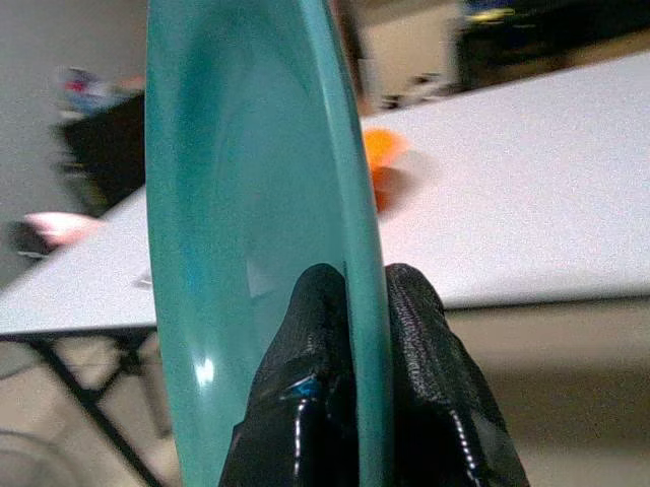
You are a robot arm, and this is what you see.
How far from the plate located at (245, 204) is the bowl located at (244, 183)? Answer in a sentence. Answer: My estimate is 0.8cm.
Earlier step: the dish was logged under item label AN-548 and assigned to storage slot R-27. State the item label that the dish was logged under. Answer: The dish was logged under item label AN-548.
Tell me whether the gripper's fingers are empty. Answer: No, the fingers are holding a teal dish.
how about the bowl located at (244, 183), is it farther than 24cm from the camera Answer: No.
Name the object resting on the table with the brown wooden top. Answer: The tabletop is white; an orange object rests on it.
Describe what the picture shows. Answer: A black gripper holds a teal plate or shallow bowl by its rim in front of a white table, with an orange object on the table and a blurry room behind.
